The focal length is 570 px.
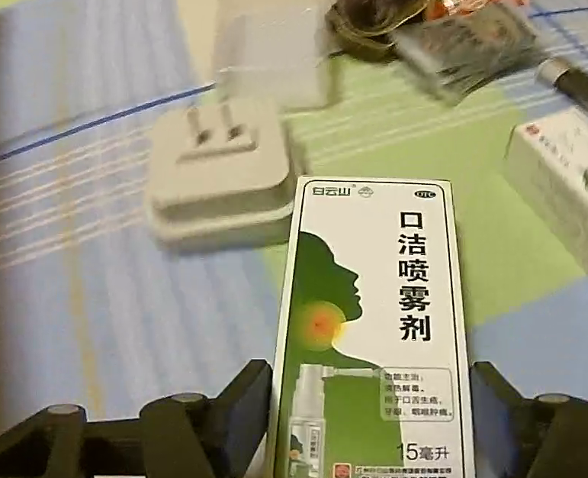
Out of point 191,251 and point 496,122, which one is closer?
point 191,251

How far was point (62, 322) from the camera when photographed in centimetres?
20.9

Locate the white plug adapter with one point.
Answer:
[220,175]

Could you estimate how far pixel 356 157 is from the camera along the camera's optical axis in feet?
0.830

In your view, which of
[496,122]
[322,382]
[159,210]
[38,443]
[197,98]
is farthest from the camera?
[197,98]

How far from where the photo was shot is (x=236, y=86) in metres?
0.288

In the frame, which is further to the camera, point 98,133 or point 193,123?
point 98,133

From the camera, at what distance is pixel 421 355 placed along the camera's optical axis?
5.93 inches

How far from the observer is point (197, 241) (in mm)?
220

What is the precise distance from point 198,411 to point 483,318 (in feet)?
0.414

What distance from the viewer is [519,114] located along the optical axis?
0.869 feet

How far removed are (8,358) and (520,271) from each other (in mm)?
204

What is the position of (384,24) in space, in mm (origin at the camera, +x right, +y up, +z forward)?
(45, 112, 279)

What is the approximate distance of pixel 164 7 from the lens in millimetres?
346

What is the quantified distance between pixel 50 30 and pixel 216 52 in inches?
5.23

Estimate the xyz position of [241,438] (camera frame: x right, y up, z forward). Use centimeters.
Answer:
(-1.2, -4.3, 11.7)

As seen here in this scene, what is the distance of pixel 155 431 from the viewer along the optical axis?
3.52 inches

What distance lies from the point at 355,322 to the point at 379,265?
0.82 inches
